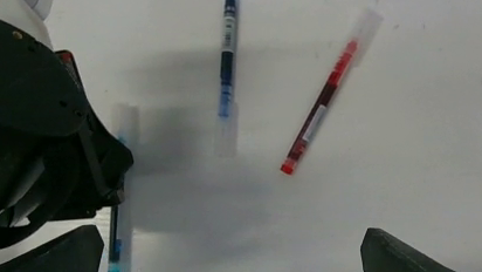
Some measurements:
depth to the red pen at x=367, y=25 (m):
0.353
side shift to align with the red pen (m):
right: 0.098
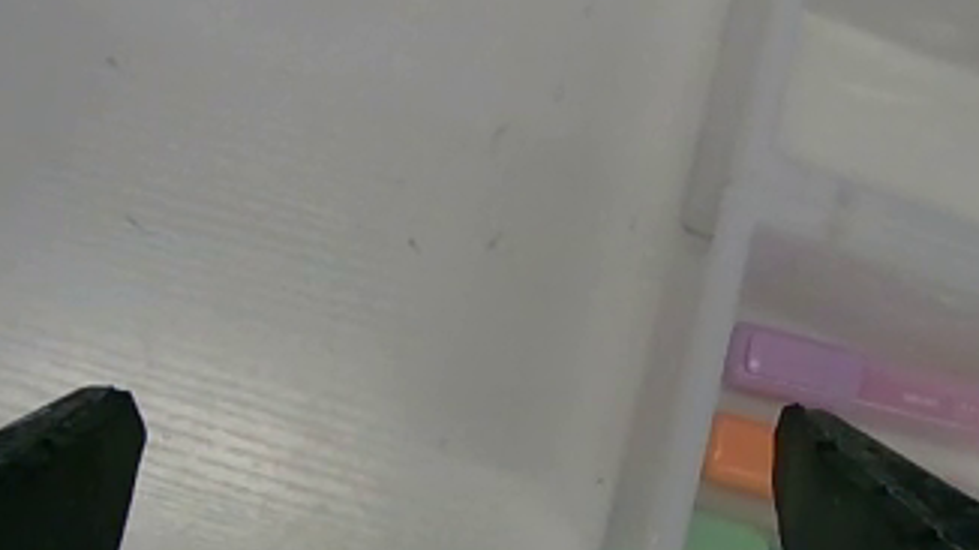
depth to the green highlighter at x=713, y=545 (m):
0.374
side shift to align with the pink highlighter at x=773, y=365 (m):
right: 0.096
